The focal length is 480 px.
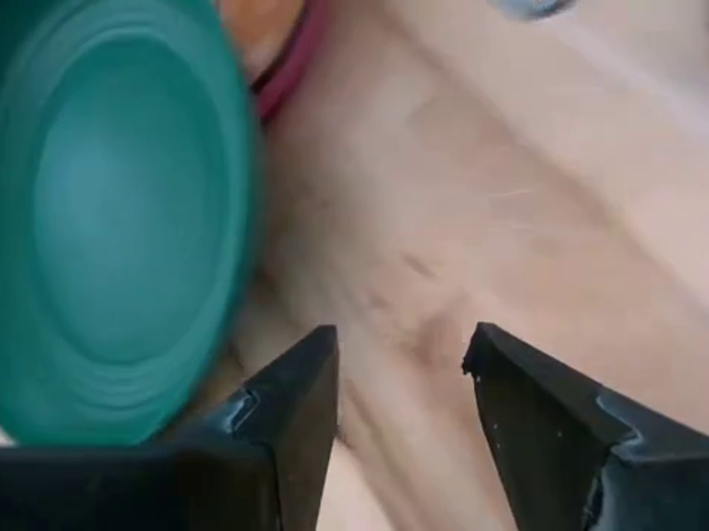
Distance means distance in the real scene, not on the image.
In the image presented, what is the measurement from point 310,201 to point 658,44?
6.19 inches

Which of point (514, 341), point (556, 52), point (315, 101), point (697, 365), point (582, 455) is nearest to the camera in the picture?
point (582, 455)

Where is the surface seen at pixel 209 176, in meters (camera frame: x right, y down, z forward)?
(-0.069, -0.042, 0.228)

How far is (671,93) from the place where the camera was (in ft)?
0.559

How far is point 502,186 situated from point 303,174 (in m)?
0.100

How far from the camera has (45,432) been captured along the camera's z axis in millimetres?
233

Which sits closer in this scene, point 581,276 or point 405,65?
point 581,276

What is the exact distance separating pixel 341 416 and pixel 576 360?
0.093m

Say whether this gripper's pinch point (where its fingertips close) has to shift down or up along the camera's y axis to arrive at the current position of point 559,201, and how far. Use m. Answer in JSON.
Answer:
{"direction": "up", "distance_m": 0.042}

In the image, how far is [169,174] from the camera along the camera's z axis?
24.2cm

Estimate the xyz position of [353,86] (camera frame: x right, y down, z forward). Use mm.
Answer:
(0, -91, 242)

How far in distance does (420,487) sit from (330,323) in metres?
0.075

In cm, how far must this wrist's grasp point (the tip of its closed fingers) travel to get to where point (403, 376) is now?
8.4

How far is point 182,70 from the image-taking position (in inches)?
9.35

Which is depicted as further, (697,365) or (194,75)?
(194,75)

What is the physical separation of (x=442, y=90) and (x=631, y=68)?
7.6cm

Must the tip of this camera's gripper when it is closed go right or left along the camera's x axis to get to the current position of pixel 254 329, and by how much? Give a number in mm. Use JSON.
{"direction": "left", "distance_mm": 60}

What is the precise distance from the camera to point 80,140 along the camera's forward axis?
0.891ft

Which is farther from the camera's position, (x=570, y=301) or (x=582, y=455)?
(x=570, y=301)

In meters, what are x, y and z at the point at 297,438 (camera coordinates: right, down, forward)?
(-0.007, 0.021, 0.058)

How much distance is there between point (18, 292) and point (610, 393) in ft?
0.997

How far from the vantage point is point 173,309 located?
23.0 centimetres

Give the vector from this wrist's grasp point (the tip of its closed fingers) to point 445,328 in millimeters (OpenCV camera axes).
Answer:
(22, 7, 78)

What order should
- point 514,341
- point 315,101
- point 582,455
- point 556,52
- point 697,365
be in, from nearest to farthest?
point 582,455, point 514,341, point 697,365, point 556,52, point 315,101

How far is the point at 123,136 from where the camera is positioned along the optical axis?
0.845ft

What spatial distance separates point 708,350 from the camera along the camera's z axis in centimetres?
14.5

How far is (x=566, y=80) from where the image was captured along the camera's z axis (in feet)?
0.625
